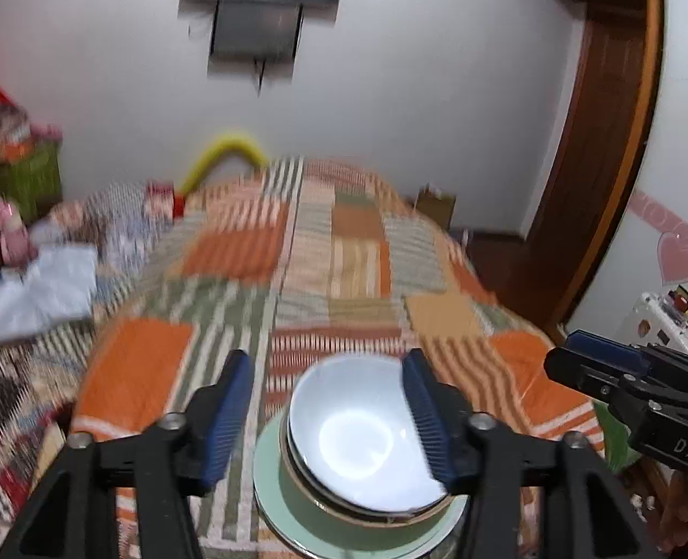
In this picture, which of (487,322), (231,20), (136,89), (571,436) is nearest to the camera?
(571,436)

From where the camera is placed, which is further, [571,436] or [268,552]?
[268,552]

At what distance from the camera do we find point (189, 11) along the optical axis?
105.6 centimetres

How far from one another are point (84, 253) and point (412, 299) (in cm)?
86.7

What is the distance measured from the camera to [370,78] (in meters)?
1.490

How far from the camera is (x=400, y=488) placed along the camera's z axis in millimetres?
212

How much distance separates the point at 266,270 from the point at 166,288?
0.174 meters

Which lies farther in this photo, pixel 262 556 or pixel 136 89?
pixel 136 89

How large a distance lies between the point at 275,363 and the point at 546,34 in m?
2.501

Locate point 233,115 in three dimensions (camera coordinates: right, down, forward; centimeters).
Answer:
(-53.7, -80.5, 143.4)

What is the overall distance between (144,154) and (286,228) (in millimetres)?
1281

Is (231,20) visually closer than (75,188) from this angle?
Yes

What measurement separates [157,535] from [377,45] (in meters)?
1.836

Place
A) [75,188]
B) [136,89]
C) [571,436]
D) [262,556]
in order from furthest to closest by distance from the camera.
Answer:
1. [75,188]
2. [136,89]
3. [262,556]
4. [571,436]

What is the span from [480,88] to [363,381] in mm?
1997

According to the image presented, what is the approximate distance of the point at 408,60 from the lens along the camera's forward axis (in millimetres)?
1468

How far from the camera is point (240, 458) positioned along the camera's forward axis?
0.904ft

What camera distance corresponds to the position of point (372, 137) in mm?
1693

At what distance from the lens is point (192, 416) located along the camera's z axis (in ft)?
0.264

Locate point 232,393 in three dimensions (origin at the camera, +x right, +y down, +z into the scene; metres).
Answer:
(-0.035, 0.036, 0.097)

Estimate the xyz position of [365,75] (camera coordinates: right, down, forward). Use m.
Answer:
(0.120, -1.038, 1.477)

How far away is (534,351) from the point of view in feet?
1.425

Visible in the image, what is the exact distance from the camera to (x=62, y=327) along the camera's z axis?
1.638 feet
